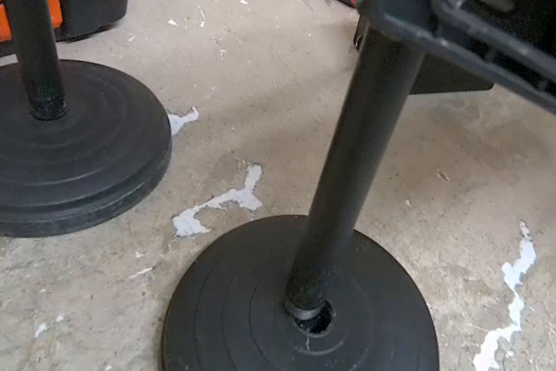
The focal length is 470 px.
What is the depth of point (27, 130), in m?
0.218
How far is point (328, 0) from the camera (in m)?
0.437
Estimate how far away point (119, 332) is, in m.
0.188
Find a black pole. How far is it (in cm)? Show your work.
Location: (373, 118)
Endpoints: (322, 170), (369, 187)
Size in pixels = √((369 - 322)² + (187 - 170)²) = 50 px
Physical size ≈ 1.5 cm
Distance from the camera = focal length · physical size / size in pixels = 470 · 1.5 / 50 = 14.1 cm
